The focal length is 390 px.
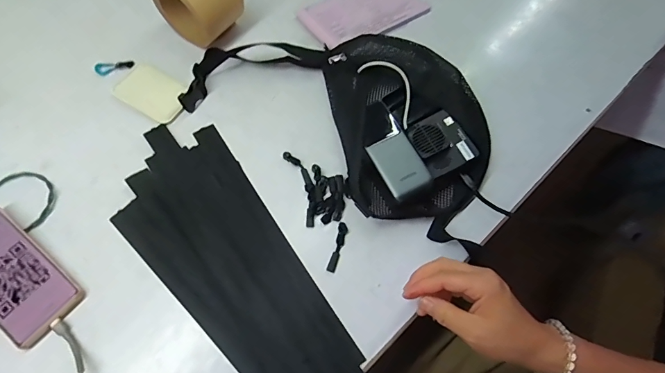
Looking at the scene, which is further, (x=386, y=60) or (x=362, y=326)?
(x=386, y=60)

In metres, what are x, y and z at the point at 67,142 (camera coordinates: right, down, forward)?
(-0.345, -0.057, 0.510)

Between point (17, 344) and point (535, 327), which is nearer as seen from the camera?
point (535, 327)

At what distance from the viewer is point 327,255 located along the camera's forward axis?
461 mm

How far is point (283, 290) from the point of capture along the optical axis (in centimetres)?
44.0

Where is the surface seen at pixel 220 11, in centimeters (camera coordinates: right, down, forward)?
(-15.3, -24.0, 53.6)

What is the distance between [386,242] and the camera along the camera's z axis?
0.469 meters

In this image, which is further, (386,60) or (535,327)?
(386,60)

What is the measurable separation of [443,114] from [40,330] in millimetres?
514

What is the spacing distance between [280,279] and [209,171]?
0.552 ft

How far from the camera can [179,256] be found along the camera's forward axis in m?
0.450

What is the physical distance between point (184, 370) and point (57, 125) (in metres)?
0.365

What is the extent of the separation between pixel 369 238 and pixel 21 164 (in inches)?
17.66

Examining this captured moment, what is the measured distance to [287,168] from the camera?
506 millimetres

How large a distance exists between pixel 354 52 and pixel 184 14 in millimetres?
235

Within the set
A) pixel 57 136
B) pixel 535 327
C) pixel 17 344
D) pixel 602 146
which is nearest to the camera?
pixel 535 327

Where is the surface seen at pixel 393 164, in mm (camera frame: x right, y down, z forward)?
(71, -26, 458)

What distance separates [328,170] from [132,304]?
27.4cm

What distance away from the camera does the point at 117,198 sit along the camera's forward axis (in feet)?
1.571

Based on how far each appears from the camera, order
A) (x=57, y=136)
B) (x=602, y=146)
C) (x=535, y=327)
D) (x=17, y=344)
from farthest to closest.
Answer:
1. (x=602, y=146)
2. (x=57, y=136)
3. (x=17, y=344)
4. (x=535, y=327)

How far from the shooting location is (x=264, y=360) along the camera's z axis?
1.338ft

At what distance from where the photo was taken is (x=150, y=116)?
531 millimetres

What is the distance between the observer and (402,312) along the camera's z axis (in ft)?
1.435
